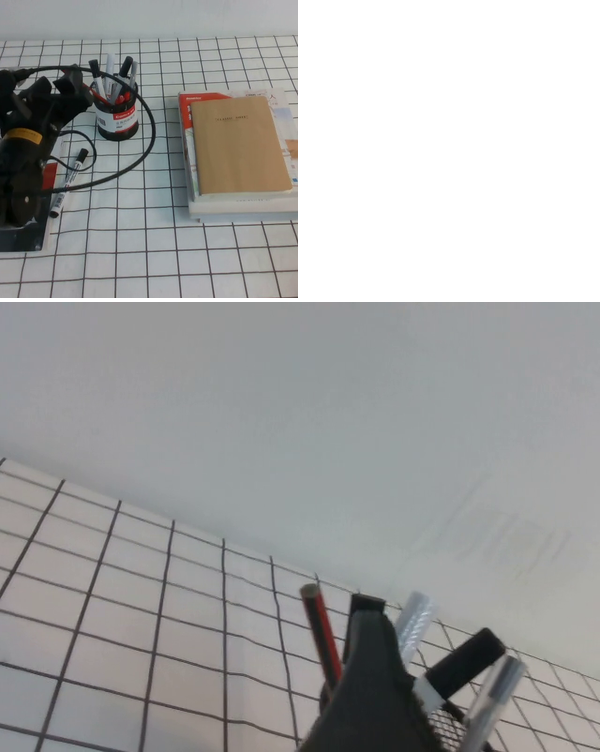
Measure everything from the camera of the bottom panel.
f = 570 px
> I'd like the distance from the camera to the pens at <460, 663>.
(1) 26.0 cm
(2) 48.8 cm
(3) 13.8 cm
(1)
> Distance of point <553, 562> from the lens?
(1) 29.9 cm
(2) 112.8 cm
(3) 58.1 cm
(3)
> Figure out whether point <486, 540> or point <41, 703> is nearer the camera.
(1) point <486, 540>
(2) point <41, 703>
(2)
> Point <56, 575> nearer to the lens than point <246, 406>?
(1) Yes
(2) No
(1)
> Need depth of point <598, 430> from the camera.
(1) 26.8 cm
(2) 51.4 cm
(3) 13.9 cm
(2)
